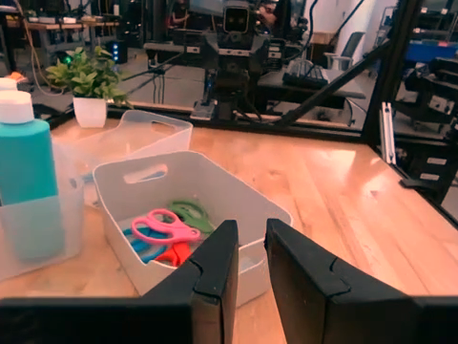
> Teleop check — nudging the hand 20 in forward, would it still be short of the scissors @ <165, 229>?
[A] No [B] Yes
[A]
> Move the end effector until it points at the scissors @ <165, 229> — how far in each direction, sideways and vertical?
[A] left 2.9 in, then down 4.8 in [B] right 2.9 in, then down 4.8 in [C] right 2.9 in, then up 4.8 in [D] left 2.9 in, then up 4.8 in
[A]
